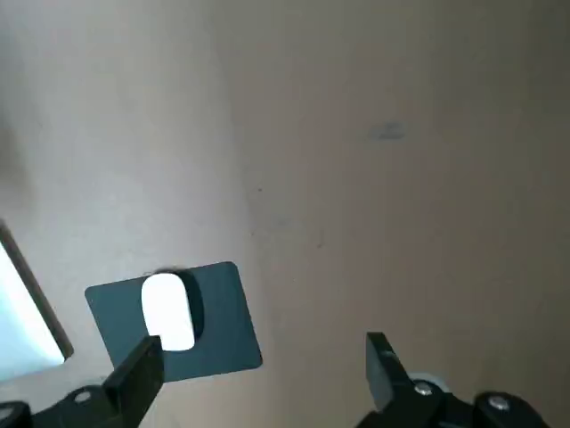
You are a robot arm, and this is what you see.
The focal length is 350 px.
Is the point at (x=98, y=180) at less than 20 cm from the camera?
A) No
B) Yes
A
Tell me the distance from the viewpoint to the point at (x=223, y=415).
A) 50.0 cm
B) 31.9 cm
A
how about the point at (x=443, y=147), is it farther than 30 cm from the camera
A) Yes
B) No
A
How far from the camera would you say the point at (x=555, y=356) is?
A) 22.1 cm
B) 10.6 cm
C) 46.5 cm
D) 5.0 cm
C
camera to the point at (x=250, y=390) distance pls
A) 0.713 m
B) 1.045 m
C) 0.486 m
C
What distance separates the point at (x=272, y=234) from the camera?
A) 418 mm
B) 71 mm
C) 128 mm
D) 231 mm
A
